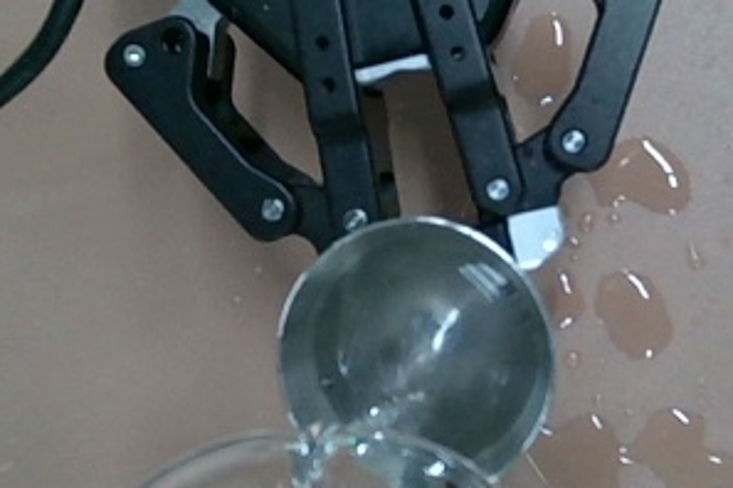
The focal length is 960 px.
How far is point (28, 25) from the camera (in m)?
0.33
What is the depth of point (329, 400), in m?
0.18
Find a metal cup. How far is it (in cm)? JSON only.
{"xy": [415, 329], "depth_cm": 17.7}
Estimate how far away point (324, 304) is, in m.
0.17
